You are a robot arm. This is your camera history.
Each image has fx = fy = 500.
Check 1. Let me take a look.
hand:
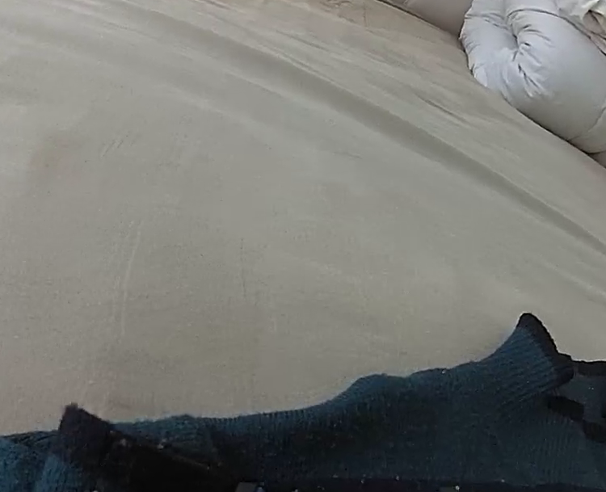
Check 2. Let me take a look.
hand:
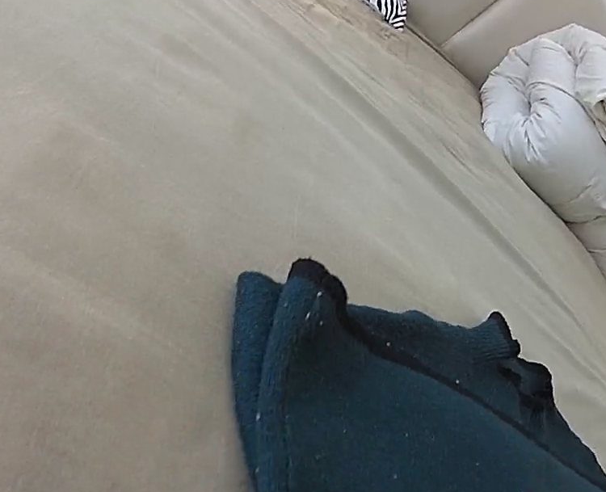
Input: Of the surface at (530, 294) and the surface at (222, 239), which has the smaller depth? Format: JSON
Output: {"answer": "surface at (222, 239)"}
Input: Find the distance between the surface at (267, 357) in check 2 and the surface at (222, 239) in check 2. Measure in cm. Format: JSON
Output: {"answer_cm": 5.9}
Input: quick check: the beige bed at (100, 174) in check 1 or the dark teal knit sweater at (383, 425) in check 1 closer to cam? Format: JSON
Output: {"answer": "dark teal knit sweater"}
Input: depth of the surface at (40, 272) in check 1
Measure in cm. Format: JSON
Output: {"answer_cm": 13.6}
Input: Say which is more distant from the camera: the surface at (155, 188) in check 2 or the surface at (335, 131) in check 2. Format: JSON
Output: {"answer": "surface at (335, 131) in check 2"}
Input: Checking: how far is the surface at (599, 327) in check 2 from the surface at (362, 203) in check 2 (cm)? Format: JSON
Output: {"answer_cm": 68.4}
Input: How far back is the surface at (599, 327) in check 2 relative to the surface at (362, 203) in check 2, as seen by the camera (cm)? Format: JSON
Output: {"answer_cm": 44.0}
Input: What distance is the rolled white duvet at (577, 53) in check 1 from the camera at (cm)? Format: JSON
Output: {"answer_cm": 89.6}
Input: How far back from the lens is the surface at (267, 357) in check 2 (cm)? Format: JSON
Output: {"answer_cm": 17.8}
